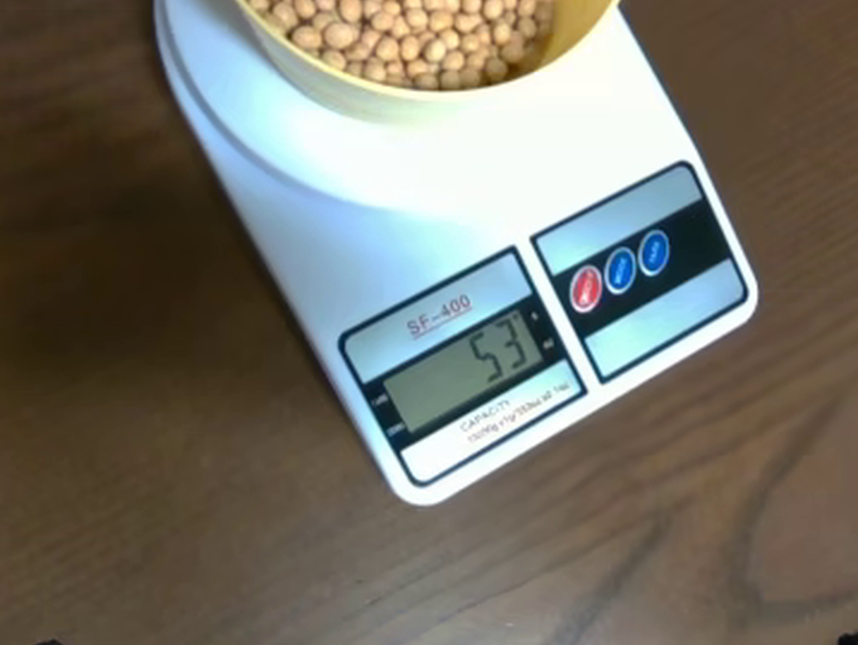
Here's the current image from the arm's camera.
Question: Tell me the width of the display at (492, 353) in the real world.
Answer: 0.019 metres

